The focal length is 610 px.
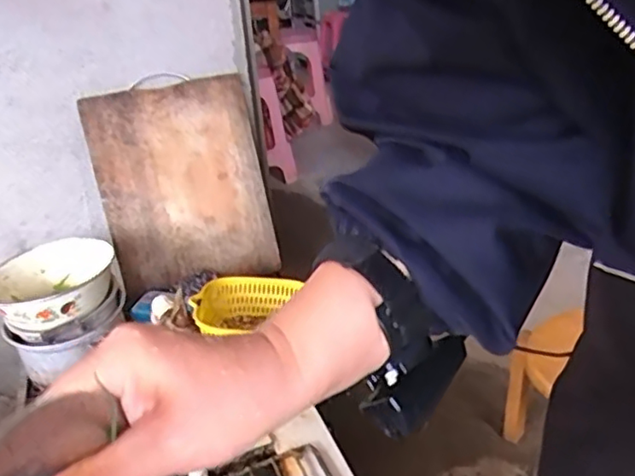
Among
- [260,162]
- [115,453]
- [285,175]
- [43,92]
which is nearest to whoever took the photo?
[115,453]

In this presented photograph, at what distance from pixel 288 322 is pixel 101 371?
3.65 inches

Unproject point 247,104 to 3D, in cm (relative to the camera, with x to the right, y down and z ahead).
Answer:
(-13.6, -26.2, 119.9)

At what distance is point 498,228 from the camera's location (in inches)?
12.13

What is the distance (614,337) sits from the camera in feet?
2.01

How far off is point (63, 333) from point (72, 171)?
0.39 metres

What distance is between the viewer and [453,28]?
0.27 meters

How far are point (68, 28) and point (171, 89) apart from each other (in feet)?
0.65

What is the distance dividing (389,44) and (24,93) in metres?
0.98

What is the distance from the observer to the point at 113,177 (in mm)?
1126

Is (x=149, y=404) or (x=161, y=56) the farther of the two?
(x=161, y=56)

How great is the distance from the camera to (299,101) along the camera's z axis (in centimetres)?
251.1

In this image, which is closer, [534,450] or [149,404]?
[149,404]

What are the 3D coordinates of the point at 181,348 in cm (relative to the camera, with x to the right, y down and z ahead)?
(-5.9, 4.8, 26.3)

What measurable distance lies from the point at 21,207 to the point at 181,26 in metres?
0.47

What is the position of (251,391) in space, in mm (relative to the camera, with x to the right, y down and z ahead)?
(-29, 67, 268)

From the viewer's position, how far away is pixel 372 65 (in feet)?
1.03

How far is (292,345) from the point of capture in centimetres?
29.2

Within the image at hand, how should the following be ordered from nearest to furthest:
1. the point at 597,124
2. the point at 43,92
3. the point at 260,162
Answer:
the point at 597,124 < the point at 43,92 < the point at 260,162

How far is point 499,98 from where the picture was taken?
292mm

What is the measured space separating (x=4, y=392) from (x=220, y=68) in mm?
805

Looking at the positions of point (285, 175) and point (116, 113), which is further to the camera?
point (285, 175)

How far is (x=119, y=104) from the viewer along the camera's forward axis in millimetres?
1119
